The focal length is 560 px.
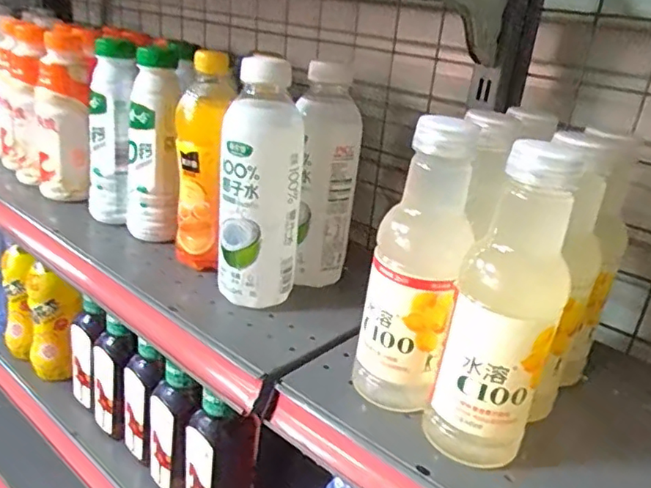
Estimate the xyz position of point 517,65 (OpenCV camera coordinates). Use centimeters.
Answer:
(18.2, -16.9, 53.3)

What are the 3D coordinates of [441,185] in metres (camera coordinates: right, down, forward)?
(0.074, -0.038, 0.358)

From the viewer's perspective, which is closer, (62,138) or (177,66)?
(177,66)

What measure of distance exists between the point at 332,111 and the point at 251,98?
8.2 cm

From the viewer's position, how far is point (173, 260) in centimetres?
58.1

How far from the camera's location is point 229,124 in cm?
46.4

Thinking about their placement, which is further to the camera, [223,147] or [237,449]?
[237,449]

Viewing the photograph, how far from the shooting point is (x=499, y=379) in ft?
1.081

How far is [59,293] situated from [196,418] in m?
0.307

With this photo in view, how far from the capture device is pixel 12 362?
0.865 meters

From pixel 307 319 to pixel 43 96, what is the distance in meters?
0.424

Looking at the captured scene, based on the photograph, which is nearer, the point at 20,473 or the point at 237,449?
the point at 237,449

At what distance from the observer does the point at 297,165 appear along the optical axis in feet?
1.542

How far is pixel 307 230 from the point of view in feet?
1.729

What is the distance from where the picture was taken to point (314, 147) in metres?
0.503

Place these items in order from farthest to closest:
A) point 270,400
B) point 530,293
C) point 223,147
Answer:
point 223,147 → point 270,400 → point 530,293

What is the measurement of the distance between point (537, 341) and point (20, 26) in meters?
0.734

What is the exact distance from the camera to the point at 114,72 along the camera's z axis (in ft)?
1.972

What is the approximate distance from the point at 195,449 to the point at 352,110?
15.08 inches

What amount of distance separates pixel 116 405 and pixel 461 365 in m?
0.516

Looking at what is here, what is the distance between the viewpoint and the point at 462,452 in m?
0.363

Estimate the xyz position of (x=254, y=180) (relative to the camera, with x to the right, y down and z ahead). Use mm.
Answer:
(-58, -52, 458)

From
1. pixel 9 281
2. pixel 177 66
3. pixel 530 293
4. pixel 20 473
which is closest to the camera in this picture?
pixel 530 293
